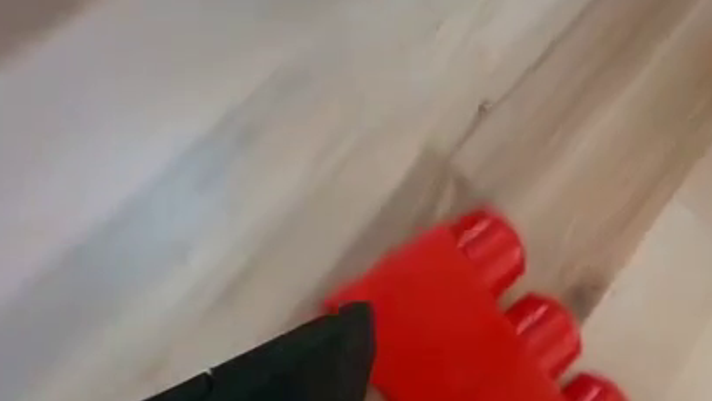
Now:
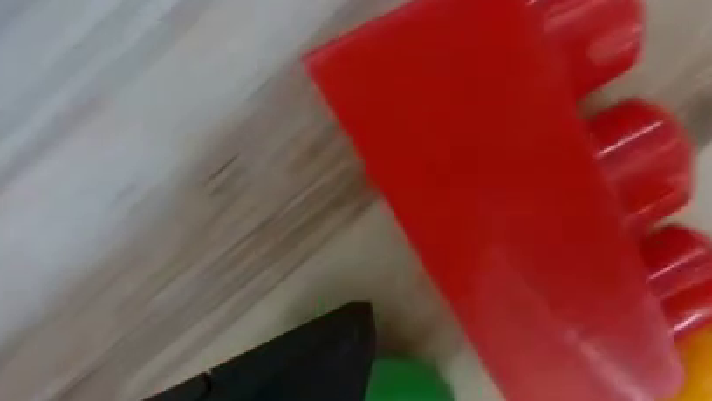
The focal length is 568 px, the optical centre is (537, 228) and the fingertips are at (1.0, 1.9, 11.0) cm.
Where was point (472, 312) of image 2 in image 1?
out of view
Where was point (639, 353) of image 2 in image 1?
out of view
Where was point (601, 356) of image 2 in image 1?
out of view
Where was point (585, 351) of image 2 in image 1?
out of view
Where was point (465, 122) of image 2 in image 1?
[433, 318]
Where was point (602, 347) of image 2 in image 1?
out of view
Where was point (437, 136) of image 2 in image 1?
[417, 330]
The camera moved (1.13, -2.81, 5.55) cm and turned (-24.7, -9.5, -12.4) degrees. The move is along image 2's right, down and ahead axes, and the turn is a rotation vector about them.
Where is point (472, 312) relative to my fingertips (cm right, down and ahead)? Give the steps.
Same point in image 1: out of view, so can't triangulate
Depth ≈ 10.8 cm
Right of the camera = (x − centre x) × depth ÷ focal length = (472 − 537) × 10.8 ÷ 568 = -1.2 cm
Down from the camera = (y − centre y) × depth ÷ focal length = (312 − 228) × 10.8 ÷ 568 = 1.6 cm
From the fingertips = (right, down, depth) − fingertips = (-1.2, 1.6, 10.8) − (1.0, 1.9, 11.0) = (-2.2, -0.3, -0.2) cm
Would the fingertips close on that exact spot? maybe
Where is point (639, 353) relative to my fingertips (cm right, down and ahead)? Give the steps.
Same point in image 1: out of view, so can't triangulate
Depth ≈ 11.8 cm
Right of the camera = (x − centre x) × depth ÷ focal length = (639 − 537) × 11.8 ÷ 568 = 2.1 cm
Down from the camera = (y − centre y) × depth ÷ focal length = (353 − 228) × 11.8 ÷ 568 = 2.6 cm
From the fingertips = (right, down, depth) − fingertips = (2.1, 2.6, 11.8) − (1.0, 1.9, 11.0) = (1.1, 0.7, 0.8) cm
Would the fingertips close on that exact spot? maybe
